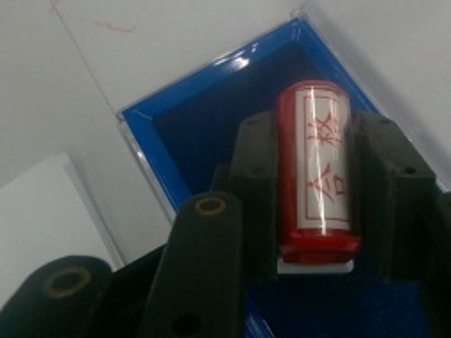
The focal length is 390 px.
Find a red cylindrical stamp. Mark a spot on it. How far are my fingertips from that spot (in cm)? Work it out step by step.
Where the fingertips would meet: pixel (311, 145), depth ~ 11.2 cm
Red cylindrical stamp: pixel (319, 240), depth ~ 8.2 cm
Forward = object depth - fingertip depth = 8.2 - 11.2 = -3.0 cm
Right of the fingertips ~ -0.1 cm
Down from the fingertips ~ 1.8 cm
Total distance = sqrt(forward**2 + right**2 + down**2) = sqrt((-3.0)**2 + (-0.1)**2 + 1.8**2) = 3.5 cm
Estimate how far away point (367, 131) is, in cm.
9.0
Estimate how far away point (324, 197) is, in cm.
8.6
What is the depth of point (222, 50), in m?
0.176
